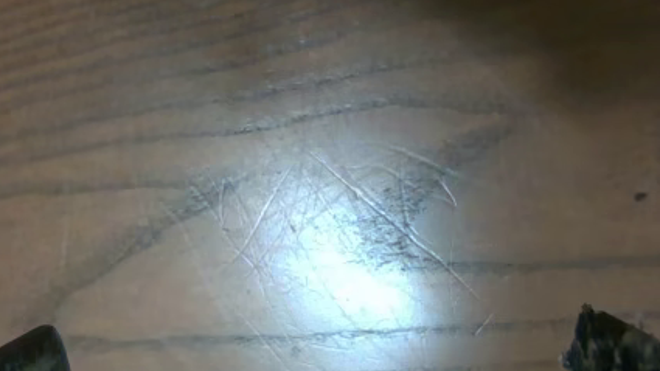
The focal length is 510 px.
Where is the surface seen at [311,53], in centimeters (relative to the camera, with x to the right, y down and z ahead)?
(-0.5, -3.6, 13.9)

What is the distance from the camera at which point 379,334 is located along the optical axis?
17.4 cm

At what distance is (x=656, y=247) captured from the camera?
0.152m

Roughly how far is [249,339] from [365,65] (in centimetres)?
10.4

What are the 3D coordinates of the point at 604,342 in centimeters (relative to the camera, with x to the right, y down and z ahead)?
(4.7, 2.7, 8.7)

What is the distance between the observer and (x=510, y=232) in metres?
0.154

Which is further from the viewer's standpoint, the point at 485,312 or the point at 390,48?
the point at 485,312

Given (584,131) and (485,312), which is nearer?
(584,131)

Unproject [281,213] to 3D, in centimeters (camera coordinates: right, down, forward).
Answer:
(-1.5, 0.9, 15.9)

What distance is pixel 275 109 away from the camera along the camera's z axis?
0.479 feet

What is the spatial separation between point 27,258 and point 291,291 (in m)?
0.096

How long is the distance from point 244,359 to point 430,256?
3.12 inches

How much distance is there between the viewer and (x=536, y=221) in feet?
0.499

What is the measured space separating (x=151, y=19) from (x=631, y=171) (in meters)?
0.140

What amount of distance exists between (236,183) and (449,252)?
0.228ft

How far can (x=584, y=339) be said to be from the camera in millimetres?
94

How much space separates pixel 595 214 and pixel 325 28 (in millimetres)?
94

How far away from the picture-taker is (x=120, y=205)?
0.163 metres

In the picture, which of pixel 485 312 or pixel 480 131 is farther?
pixel 485 312

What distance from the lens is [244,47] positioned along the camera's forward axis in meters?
0.140

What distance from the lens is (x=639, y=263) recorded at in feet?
0.507
